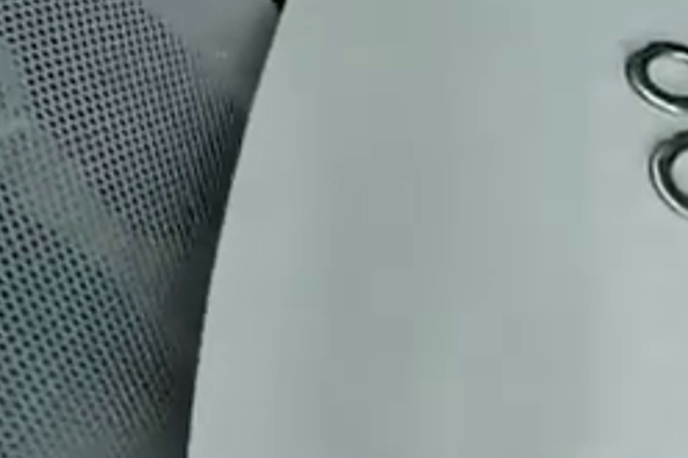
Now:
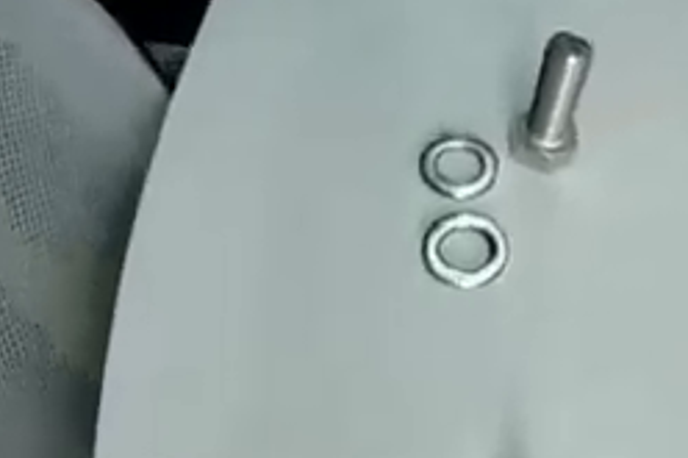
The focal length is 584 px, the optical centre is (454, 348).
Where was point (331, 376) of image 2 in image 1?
[547, 342]
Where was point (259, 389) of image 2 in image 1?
[442, 364]
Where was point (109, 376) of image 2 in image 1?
[217, 350]
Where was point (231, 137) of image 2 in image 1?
[372, 47]
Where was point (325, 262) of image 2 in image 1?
[523, 190]
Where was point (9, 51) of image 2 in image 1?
out of view
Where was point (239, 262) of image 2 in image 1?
[401, 192]
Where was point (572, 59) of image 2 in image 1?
out of view
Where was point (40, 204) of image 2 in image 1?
[119, 132]
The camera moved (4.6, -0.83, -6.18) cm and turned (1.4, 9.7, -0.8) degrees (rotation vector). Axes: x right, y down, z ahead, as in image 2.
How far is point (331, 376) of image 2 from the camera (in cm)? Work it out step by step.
Match in image 1: (547, 342)
Lens distortion: small
Corrected for the turn = (547, 342) rotated by (-1.4, -9.7, 0.8) degrees = (447, 357)
Disparity in x = 447 - 331 = 116 px
Pixels from centre = 447 - 454 = -7 px
Depth = (focal length * move right - pixels from centre * move ahead) / disparity = (584 * 4.6 - (-7) * (-6.18)) / 116 = (2686.4 - 43.26) / 116 = 2643.14 / 116 = 22.8 cm
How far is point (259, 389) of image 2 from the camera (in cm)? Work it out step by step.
Match in image 1: (442, 364)
Lens distortion: too large to triangulate
Estimated depth: about 21.9 cm
